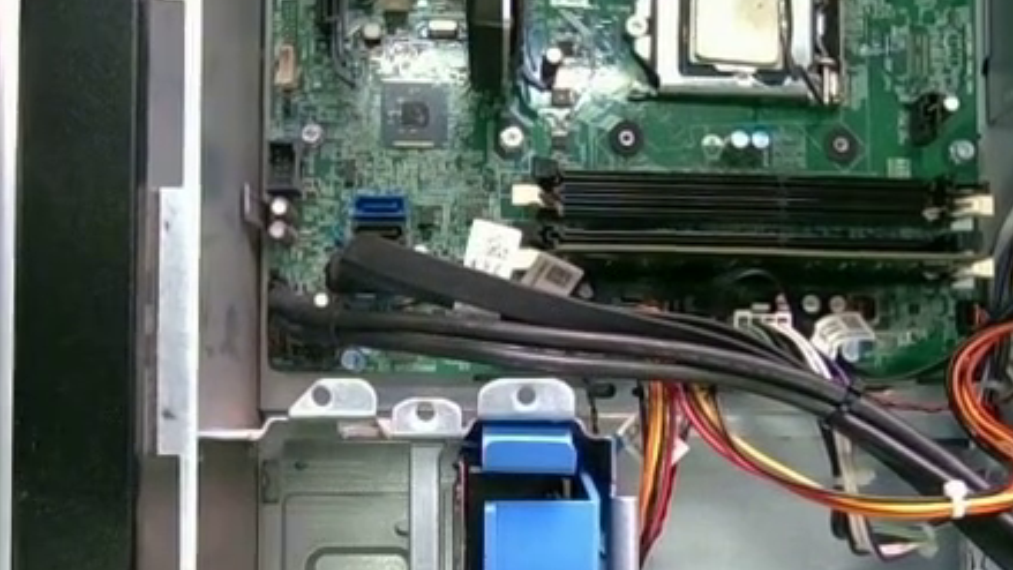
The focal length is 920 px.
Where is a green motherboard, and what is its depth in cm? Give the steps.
Pixel: (377, 111)
Opposite edges: (271, 70), (977, 70)
Size in pixels = 977 − 271 = 706 px
Real size ≈ 24.5 cm
Distance from the camera = focal length × real size / size in pixels = 920 × 24.5 / 706 = 31.9 cm
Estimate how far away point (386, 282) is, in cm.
24.6
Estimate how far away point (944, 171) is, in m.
0.313
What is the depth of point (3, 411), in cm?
31.3
